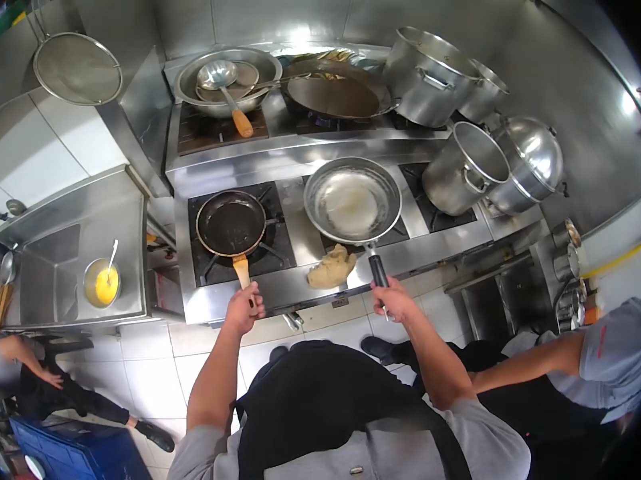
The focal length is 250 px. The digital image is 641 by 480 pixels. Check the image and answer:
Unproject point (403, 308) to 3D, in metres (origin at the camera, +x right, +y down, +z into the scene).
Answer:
(0.185, 0.150, 0.508)

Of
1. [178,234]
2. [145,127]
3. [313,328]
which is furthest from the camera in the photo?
[313,328]

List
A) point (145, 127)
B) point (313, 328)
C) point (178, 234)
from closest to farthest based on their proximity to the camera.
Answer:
point (145, 127) → point (178, 234) → point (313, 328)

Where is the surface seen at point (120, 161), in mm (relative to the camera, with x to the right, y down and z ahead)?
(-551, -222, 490)

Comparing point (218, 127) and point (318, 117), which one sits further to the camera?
point (318, 117)

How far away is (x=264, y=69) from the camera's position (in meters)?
0.689

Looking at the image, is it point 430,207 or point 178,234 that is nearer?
point 178,234

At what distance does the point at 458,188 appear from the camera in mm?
786

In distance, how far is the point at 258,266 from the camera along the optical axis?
695mm

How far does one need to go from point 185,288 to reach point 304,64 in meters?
0.936

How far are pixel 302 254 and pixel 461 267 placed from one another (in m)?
1.547

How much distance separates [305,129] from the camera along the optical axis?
2.713ft

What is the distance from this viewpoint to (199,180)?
0.795 m

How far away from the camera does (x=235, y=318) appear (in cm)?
53.0

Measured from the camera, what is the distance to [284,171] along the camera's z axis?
861mm

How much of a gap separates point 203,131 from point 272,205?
364mm

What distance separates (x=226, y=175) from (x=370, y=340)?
1.191m

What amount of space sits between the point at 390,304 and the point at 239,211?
3.614ft

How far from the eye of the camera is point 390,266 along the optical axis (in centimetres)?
107.7

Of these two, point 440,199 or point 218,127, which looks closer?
point 218,127

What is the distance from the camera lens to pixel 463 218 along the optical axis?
903mm

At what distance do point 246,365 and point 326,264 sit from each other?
96.1cm

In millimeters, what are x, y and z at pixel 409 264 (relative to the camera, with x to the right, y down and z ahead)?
(414, 115, 1090)
